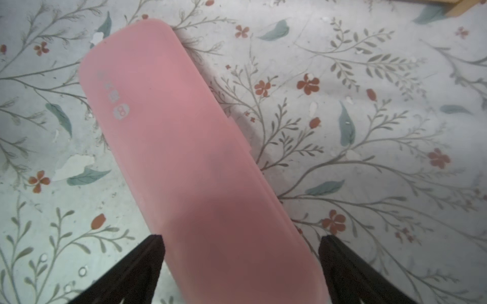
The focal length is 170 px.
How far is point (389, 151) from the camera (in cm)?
12.6
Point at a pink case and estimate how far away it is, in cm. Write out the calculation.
Pixel: (239, 257)
Opposite edges: (142, 213), (249, 150)
Apparent size = √((249 - 142)² + (213 - 150)²) = 124 px
Real size ≈ 8.7 cm
Depth = focal length · real size / apparent size = 170 · 8.7 / 124 = 11.9 cm
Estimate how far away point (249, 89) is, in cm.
13.6
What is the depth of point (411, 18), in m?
0.143
